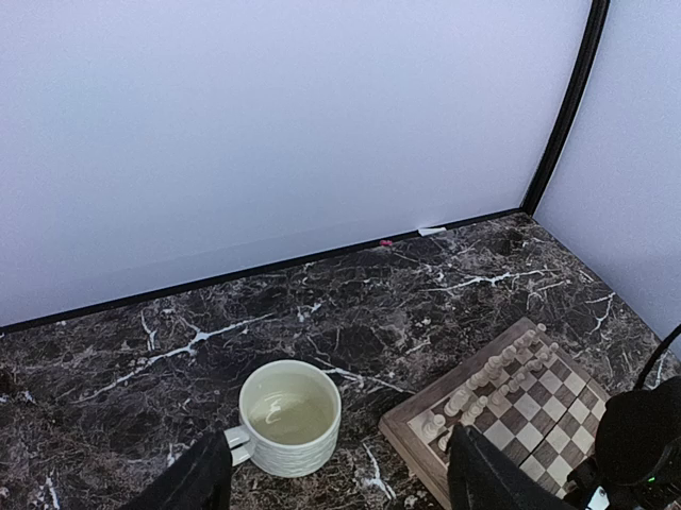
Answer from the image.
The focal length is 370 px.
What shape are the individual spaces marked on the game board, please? Square
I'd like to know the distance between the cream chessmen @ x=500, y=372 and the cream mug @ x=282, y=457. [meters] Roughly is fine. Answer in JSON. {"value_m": 0.28}
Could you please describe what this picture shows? A cream mug and a chessboard with pale pieces sit on a dark marble-patterned surface in front of plain pale walls, with black gripper fingers at the bottom edge.
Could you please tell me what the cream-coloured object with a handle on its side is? A mug
